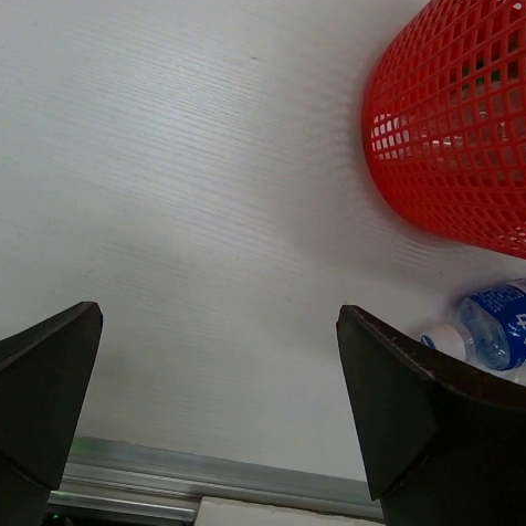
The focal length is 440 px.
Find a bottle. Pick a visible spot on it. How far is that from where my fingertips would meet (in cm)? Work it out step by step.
Where the fingertips would meet: pixel (216, 313), depth ≈ 14.9 cm
Bottle: pixel (522, 322), depth ≈ 31.0 cm
Forward = object depth − fingertip depth = 31.0 − 14.9 = 16.1 cm
Right of the fingertips ≈ 21.4 cm
Down from the fingertips ≈ 2.4 cm
Distance = √(forward² + right² + down²) = √(16.1² + 21.4² + 2.4²) = 26.9 cm
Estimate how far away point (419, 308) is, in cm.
35.2
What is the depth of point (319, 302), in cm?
33.4
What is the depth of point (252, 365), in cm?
32.8
